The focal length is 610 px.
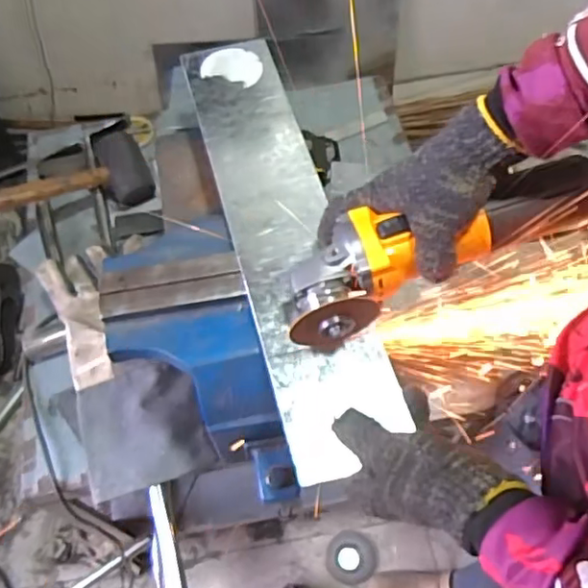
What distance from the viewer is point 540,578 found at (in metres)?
0.359

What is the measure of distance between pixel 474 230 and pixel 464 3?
142.1cm

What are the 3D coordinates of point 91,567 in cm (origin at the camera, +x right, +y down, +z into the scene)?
(-38.3, 51.8, 112.8)

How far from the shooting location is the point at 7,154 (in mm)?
1621

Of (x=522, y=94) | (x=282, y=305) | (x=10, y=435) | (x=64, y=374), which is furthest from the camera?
(x=10, y=435)

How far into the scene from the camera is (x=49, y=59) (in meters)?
1.504

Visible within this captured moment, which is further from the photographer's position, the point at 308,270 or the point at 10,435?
the point at 10,435

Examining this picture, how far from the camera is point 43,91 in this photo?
1.564 metres

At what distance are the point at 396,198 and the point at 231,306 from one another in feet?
0.577

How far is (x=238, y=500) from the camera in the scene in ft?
3.579

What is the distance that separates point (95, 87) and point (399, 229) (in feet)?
4.462

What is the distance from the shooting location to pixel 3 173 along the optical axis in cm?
158.8

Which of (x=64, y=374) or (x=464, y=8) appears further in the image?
(x=464, y=8)

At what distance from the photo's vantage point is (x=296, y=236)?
0.578m

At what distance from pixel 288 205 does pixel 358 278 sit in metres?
0.139

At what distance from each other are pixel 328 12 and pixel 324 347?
1.227 m

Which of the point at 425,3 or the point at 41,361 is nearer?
the point at 41,361

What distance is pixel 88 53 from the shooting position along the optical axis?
5.024 ft

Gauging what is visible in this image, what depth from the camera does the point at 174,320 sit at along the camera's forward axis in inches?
21.76

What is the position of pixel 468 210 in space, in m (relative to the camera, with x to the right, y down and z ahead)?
(0.129, -0.062, 0.461)

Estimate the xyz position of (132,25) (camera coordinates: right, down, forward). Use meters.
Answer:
(-0.400, -0.661, 1.513)

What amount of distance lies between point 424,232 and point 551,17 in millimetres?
1564

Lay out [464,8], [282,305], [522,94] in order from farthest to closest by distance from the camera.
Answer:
[464,8], [282,305], [522,94]
